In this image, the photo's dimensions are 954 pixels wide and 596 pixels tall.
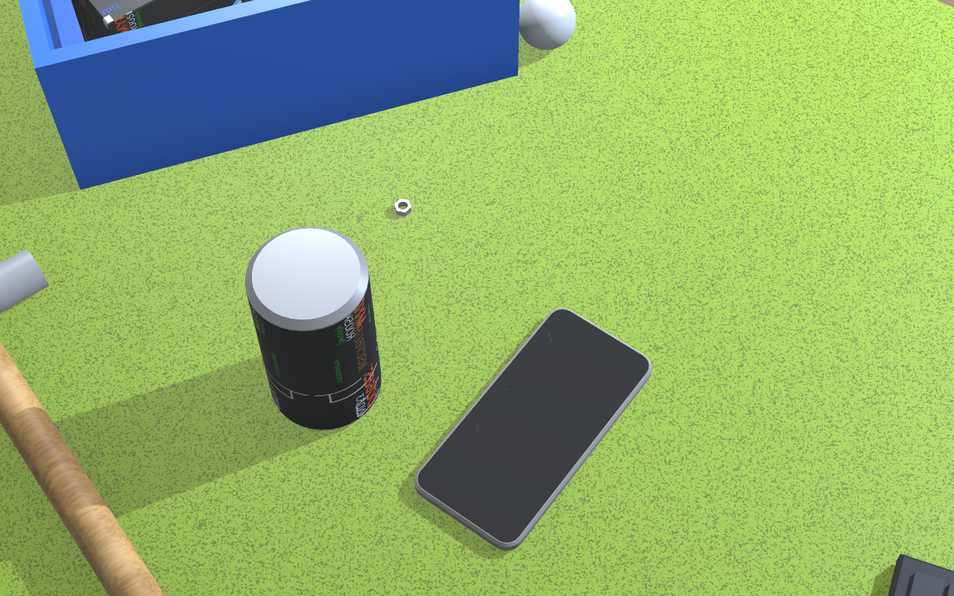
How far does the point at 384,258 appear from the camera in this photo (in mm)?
984

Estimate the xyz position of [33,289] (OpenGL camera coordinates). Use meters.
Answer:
(-0.271, 0.005, -0.958)

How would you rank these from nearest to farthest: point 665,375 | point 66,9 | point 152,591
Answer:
point 152,591, point 665,375, point 66,9

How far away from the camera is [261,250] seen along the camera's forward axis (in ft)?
2.760

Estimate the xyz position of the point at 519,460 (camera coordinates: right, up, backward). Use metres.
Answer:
(0.024, -0.093, -0.900)

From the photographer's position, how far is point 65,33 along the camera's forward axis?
1082 mm

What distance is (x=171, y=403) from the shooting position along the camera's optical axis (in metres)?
0.931

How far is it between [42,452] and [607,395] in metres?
0.325

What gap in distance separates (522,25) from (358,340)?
303mm

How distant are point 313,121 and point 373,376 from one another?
0.214 meters

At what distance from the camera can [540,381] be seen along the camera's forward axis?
0.927 m

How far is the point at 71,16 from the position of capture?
1.090 metres

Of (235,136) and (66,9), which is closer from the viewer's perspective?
(235,136)

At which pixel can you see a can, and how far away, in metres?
[315, 326], 0.819 metres

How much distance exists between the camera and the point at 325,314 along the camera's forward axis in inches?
32.27

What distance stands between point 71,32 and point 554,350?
417mm

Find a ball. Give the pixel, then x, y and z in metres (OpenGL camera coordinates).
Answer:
(546, 23), at (0.046, 0.183, -1.043)

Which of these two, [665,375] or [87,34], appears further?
[87,34]

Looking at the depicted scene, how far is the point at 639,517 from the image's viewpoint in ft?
2.918
